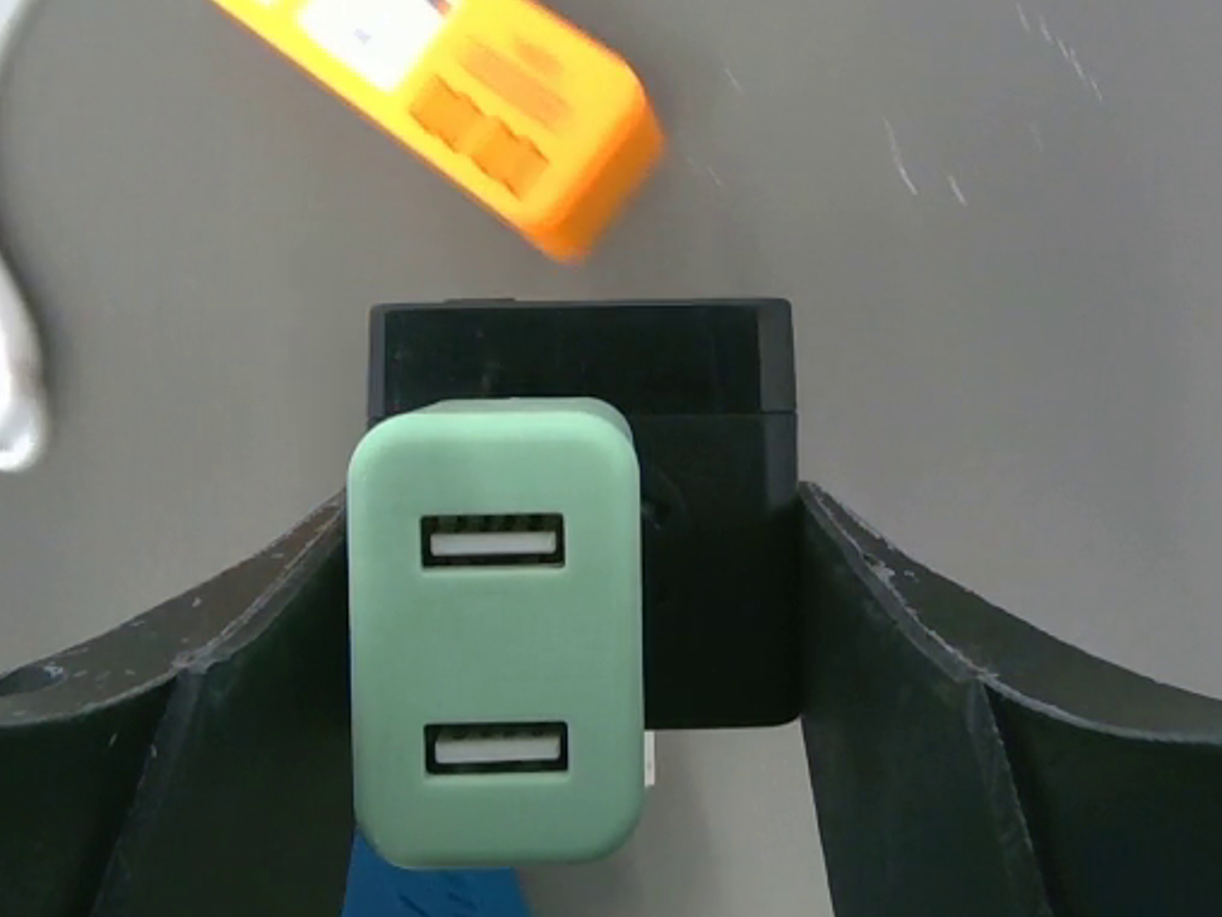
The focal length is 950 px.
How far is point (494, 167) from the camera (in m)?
0.24
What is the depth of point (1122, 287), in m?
0.23
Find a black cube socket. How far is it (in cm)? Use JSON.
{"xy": [698, 371], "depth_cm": 12.8}
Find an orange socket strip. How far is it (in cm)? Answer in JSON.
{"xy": [506, 99], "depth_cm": 24.4}
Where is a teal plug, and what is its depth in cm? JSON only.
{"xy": [496, 511], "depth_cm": 9.5}
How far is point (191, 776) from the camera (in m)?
0.07
